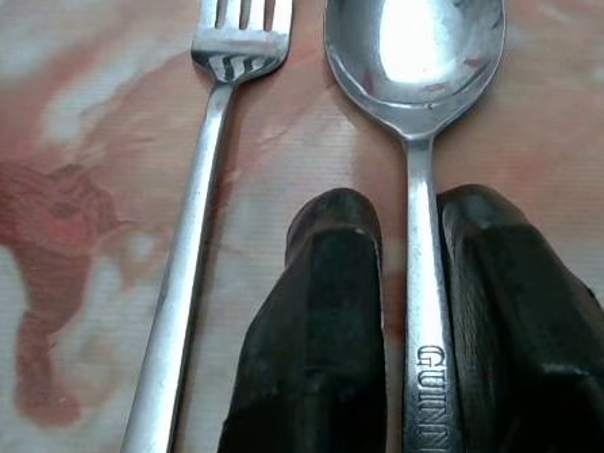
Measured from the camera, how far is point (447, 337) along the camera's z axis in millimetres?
88

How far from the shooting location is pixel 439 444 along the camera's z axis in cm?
7.9

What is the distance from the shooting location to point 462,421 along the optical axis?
0.251ft

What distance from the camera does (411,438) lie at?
0.08 metres

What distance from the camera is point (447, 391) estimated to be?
0.08 meters
